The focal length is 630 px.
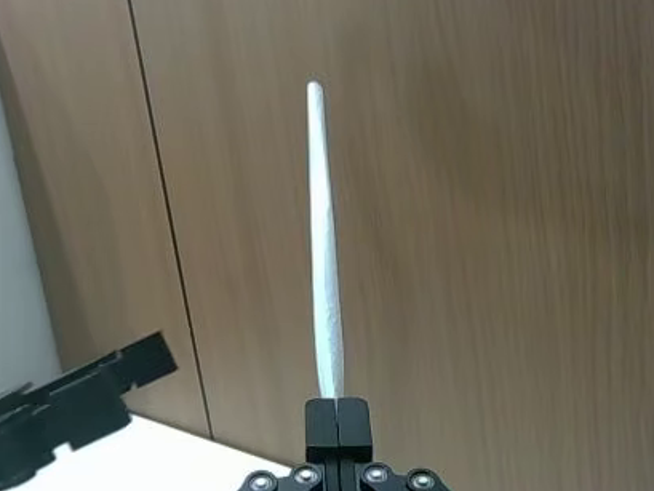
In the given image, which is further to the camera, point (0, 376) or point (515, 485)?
point (0, 376)

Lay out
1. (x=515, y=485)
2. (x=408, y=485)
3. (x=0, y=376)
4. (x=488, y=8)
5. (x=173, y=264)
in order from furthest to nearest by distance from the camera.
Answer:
(x=0, y=376)
(x=173, y=264)
(x=515, y=485)
(x=488, y=8)
(x=408, y=485)

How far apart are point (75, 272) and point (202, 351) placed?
26.1 centimetres

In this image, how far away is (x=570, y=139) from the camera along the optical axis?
32.9 centimetres

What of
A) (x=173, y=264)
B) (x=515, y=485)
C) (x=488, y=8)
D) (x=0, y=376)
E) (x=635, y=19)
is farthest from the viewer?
(x=0, y=376)

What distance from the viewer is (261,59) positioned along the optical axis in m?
0.468

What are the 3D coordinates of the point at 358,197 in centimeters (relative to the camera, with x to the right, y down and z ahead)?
(2.1, -3.2, 43.4)

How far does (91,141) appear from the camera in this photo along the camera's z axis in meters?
0.673

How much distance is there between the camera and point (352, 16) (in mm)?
404

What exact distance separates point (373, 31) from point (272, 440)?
0.367 metres

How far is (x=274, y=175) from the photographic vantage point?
19.16 inches

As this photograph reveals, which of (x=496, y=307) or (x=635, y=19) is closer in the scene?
(x=635, y=19)

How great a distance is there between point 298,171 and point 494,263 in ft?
0.541

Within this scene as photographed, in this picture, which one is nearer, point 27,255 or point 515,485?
point 515,485

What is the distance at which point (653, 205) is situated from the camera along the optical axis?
309 mm

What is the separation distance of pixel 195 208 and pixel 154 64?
13.3 cm

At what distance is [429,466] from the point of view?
447mm

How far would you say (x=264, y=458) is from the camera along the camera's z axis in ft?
1.915

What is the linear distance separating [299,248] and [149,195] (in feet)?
0.687

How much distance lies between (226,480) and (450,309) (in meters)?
0.278

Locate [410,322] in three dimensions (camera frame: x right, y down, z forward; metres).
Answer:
(0.056, 0.052, 0.429)

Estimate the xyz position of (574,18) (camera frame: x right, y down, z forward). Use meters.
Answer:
(0.119, -0.109, 0.316)

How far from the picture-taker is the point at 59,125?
714 mm
